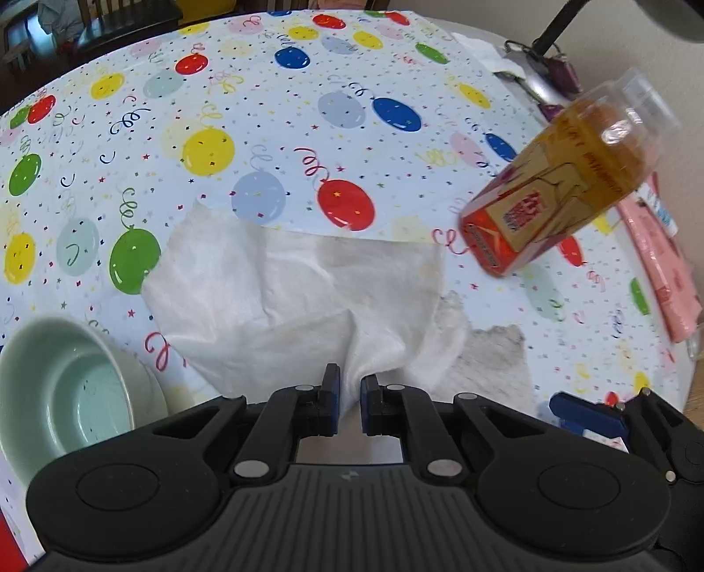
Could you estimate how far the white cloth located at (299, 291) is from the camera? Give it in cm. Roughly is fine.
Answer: The white cloth located at (299, 291) is at a depth of 17 centimetres.
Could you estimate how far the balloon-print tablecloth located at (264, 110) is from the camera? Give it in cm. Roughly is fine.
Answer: The balloon-print tablecloth located at (264, 110) is at a depth of 24 centimetres.
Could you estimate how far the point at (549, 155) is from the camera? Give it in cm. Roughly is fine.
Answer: The point at (549, 155) is at a depth of 15 centimetres.
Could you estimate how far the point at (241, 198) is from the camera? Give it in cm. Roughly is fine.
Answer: The point at (241, 198) is at a depth of 21 centimetres.
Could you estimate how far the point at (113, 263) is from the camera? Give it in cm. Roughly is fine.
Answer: The point at (113, 263) is at a depth of 18 centimetres.
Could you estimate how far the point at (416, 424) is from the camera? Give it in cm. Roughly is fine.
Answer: The point at (416, 424) is at a depth of 8 centimetres.
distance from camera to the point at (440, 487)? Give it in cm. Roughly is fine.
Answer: From the viewpoint of this photo, the point at (440, 487) is 5 centimetres away.
